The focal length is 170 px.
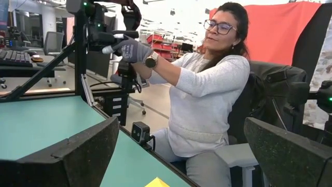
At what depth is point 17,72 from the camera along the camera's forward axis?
0.900 metres

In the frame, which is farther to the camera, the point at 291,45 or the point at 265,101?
the point at 291,45

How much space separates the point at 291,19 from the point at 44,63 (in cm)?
161.8

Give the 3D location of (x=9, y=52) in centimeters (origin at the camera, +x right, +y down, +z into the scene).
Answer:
(-101.6, -27.6, 107.0)

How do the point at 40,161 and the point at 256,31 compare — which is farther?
the point at 256,31

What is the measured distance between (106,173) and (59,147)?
30.1 centimetres

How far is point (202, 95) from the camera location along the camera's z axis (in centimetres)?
57.1

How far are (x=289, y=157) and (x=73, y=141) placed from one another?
9.3 centimetres

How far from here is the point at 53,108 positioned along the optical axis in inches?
22.91

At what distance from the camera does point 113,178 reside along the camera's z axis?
315mm

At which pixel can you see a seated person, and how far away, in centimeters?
(208, 88), 55.7 centimeters

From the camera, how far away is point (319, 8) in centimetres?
103.0

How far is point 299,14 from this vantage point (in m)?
1.066

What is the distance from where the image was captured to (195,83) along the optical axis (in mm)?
546

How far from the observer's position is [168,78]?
0.552 m

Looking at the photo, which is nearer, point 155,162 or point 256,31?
point 155,162

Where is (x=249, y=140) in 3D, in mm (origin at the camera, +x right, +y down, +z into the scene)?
(50, 27, 101)

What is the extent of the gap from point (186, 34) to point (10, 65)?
125.89 inches
